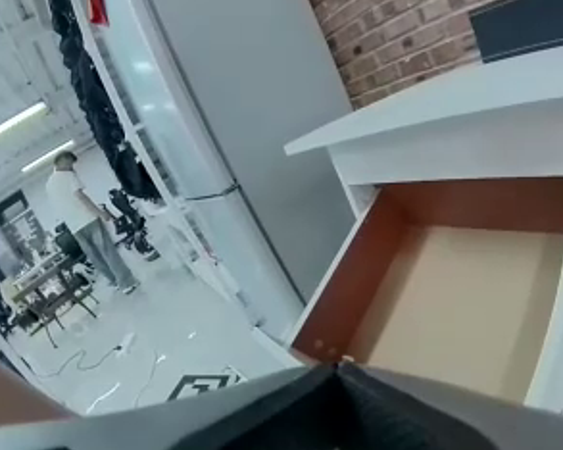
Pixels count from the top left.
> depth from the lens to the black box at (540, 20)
around 256 millimetres
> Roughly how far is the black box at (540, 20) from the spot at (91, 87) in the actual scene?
around 1347 millimetres
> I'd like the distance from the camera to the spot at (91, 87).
around 997 millimetres
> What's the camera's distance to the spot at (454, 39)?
around 585 millimetres
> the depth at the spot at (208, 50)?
around 668 millimetres
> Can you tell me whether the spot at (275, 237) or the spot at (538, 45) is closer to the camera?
the spot at (538, 45)
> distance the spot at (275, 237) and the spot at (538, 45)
around 714 millimetres
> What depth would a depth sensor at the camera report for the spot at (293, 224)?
around 827 millimetres
